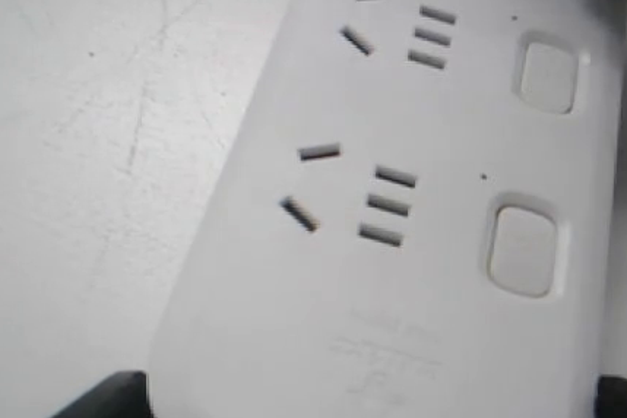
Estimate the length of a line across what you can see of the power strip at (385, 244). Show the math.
True size ~ 6.9 cm
Edges: (200, 229), (605, 262)
Apparent size = sqrt((605 - 200)**2 + (262 - 229)**2) = 406 px
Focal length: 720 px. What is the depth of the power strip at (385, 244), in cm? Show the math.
Depth = focal length * true size / apparent size = 720 * 6.9 / 406 = 12.2 cm
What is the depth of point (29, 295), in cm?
13.3
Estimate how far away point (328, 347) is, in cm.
10.8
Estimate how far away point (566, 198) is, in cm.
12.7
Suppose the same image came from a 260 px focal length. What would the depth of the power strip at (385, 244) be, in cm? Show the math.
Depth = focal length * true size / apparent size = 260 * 6.9 / 406 = 4.4 cm
